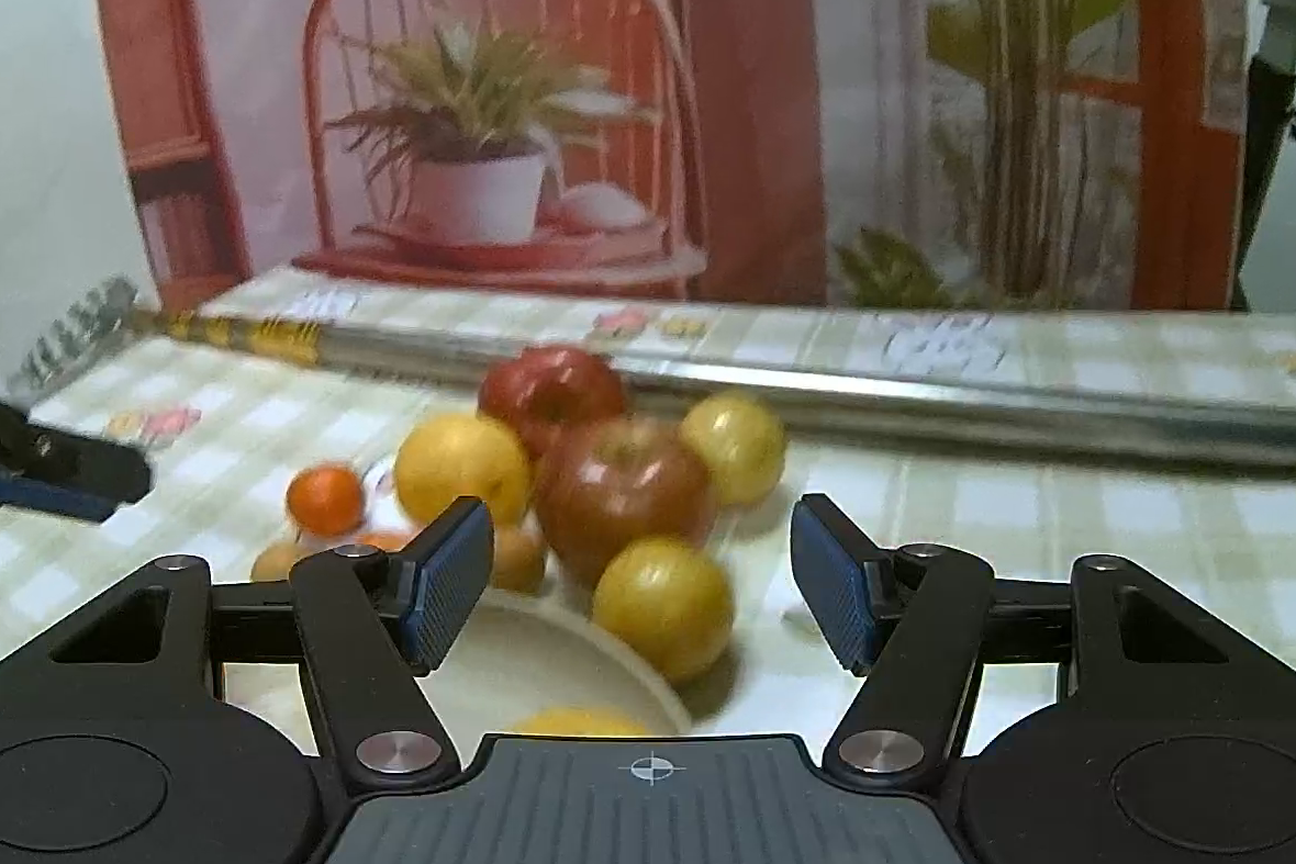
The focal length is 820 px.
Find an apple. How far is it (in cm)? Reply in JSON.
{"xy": [615, 481], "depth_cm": 28.4}
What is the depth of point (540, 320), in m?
0.575
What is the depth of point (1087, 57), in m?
0.594
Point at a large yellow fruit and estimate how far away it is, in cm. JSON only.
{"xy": [665, 595], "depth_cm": 24.6}
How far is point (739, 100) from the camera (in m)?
0.703
